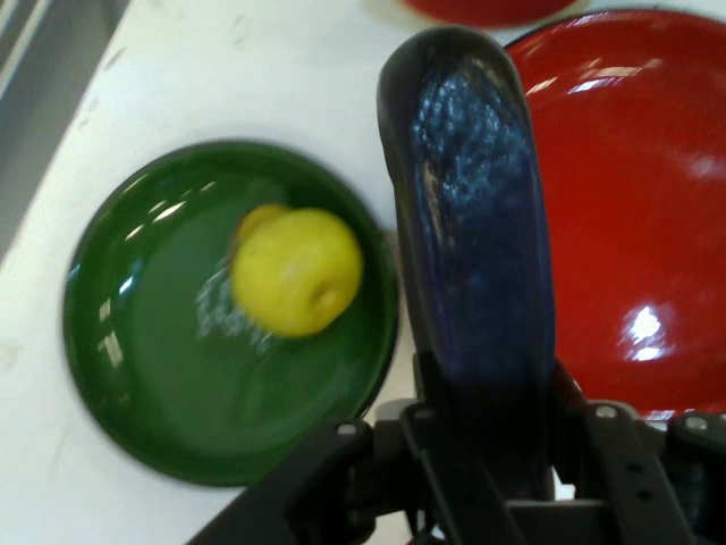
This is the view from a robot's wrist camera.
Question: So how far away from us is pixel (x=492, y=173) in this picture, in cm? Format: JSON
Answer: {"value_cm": 15.1}

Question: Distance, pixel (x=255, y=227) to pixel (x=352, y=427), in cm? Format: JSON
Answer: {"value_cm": 29.7}

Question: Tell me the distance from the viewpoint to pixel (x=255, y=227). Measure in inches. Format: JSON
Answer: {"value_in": 16.6}

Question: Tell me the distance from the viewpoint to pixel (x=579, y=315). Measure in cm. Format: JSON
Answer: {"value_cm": 40.5}

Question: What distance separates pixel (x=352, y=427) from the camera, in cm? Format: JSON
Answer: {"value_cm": 13.7}

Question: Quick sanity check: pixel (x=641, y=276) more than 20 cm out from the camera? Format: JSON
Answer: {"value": true}

